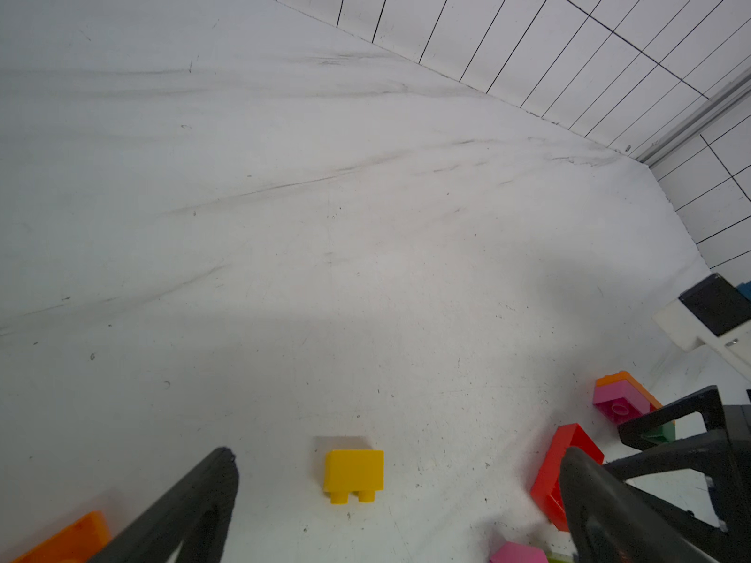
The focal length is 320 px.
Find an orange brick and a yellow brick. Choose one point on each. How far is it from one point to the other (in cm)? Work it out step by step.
Orange brick: at (71, 538), depth ≈ 12.5 cm
Yellow brick: at (354, 473), depth ≈ 17.6 cm
Difference across the image ≈ 10.6 cm
Depth difference = 17.6 − 12.5 = 5.1 cm
Straight-line distance = √(difference across the image² + depth difference²) = √(10.6² + 5.1²) = 11.8 cm
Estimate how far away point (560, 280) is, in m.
0.366
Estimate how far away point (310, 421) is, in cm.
19.1
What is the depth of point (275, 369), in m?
0.195
